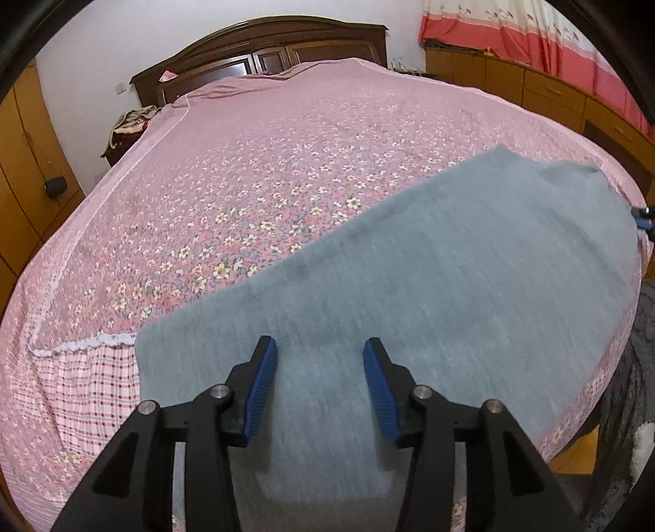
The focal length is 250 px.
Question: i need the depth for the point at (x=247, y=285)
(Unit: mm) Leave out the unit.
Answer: 152

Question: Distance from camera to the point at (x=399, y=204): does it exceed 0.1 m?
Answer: yes

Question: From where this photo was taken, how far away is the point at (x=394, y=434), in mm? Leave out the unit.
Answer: 68

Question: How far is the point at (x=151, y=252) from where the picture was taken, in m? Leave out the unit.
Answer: 0.20

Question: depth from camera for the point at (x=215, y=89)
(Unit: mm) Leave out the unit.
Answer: 1197

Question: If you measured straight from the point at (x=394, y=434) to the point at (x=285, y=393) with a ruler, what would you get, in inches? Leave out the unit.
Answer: 2

